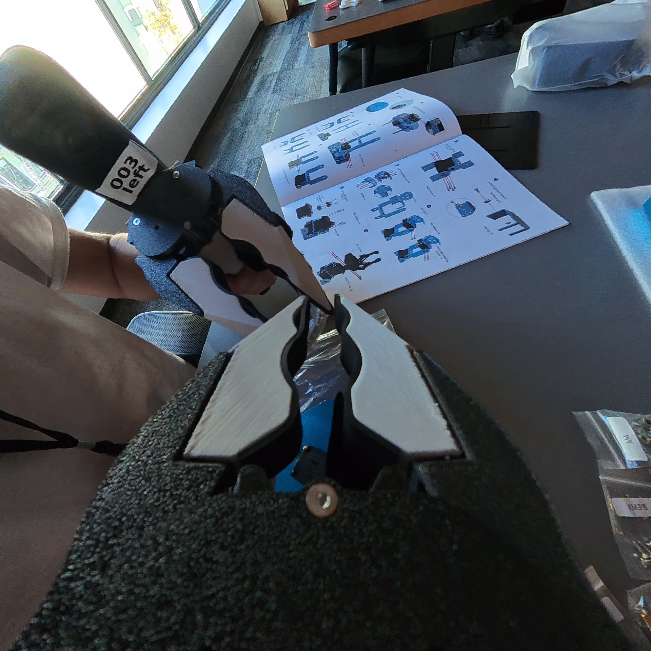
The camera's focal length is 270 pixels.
which is nearer, point <302, 108> or the open instruction booklet at pixel <405, 197>
=> the open instruction booklet at pixel <405, 197>
From where this photo was taken, how far away is point <551, 351>, in m?
=> 0.235 m
Of the two, point <366, 291> and point <555, 512>, which is closest to the camera?
=> point <555, 512>
What's the length of the vector from point <456, 259> to point <366, 291>, in m?
=> 0.105 m
For the log: distance between point <555, 512> and the open instruction booklet at pixel <405, 197>, in m?
=> 0.351 m
For this image, is the camera closer to point <591, 243> or not, when compared with point <8, 458>? Return a boolean.
=> false
